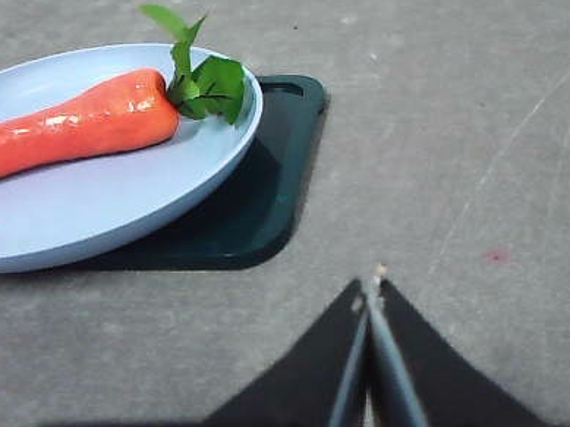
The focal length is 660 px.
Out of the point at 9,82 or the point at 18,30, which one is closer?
the point at 9,82

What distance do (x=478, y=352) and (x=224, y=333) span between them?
10.1 centimetres

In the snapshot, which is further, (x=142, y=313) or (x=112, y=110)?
(x=112, y=110)

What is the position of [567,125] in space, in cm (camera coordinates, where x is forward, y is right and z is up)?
(34.2, 15.3, 4.7)

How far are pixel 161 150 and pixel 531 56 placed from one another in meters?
0.236

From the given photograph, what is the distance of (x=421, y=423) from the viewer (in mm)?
81

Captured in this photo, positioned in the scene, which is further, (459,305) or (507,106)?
(507,106)

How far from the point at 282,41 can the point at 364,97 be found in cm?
10.4

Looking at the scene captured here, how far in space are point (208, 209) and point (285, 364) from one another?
238 mm

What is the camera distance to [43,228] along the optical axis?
0.331 m

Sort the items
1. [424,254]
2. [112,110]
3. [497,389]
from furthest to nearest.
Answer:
[112,110] > [424,254] > [497,389]

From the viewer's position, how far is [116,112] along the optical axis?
35.0 centimetres

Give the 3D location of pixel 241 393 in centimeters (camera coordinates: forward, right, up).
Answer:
(8.9, -0.5, -2.3)

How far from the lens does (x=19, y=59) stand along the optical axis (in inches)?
19.82

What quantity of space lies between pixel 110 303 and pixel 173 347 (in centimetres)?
4.2

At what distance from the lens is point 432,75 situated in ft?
1.327

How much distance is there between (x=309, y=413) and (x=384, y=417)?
0.102 feet

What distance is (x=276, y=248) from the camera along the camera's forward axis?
30.4 cm

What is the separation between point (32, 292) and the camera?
0.311 meters

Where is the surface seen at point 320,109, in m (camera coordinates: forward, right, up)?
(0.382, 0.020, 0.061)

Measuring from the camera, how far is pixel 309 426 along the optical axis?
79 millimetres

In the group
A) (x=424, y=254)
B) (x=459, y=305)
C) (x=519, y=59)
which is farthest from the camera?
(x=519, y=59)

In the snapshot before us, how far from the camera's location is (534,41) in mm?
417
